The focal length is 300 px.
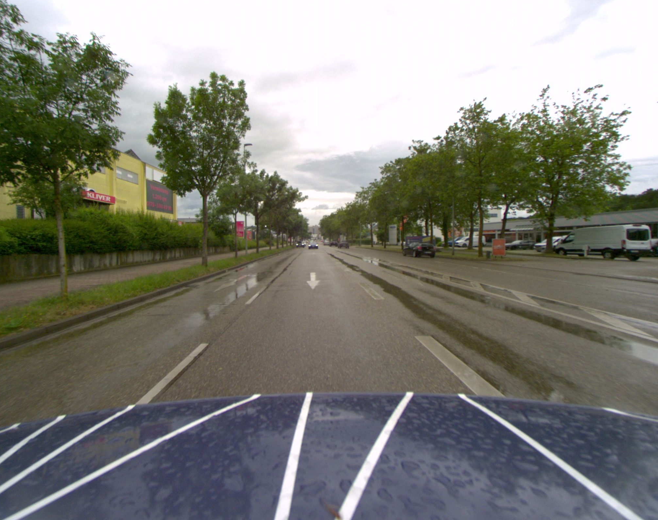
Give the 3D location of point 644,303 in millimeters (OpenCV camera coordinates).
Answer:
(7830, 1048, 8061)

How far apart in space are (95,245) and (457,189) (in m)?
22.4

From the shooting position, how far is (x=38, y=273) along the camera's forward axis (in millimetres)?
11754

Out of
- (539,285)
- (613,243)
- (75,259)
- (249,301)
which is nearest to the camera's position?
(249,301)

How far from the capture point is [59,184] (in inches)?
250

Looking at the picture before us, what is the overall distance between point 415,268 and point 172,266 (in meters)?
15.0

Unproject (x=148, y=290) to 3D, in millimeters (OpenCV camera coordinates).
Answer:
(-5881, 988, 9278)

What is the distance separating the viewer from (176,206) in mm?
44518

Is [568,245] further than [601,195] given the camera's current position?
Yes

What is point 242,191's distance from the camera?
68.1ft

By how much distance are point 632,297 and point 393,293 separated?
6403 millimetres

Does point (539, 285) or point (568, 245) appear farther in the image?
point (568, 245)

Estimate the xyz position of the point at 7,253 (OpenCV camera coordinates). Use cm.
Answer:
(-1208, -23, 1031)

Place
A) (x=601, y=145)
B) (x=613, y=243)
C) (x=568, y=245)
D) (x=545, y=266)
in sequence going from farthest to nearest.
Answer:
(x=568, y=245), (x=613, y=243), (x=601, y=145), (x=545, y=266)

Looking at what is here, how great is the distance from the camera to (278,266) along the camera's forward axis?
19.5m

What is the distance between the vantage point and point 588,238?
24.3 m

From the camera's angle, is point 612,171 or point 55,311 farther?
point 612,171

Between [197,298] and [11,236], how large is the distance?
28.7 ft

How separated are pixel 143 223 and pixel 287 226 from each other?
43.8 m

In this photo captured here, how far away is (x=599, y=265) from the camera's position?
56.3 ft

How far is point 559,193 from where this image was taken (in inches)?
975

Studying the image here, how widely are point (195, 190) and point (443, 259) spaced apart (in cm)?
1882

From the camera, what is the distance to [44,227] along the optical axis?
11.9 meters
